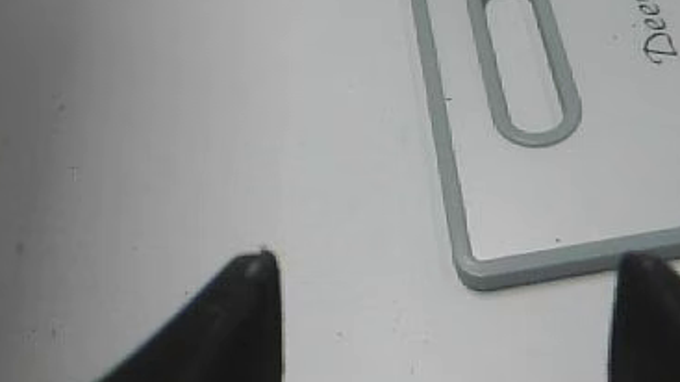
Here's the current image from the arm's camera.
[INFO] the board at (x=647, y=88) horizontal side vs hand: right
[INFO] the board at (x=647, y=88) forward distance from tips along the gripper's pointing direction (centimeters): 26.8
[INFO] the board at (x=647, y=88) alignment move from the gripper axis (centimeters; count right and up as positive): (9.4, -7.5)
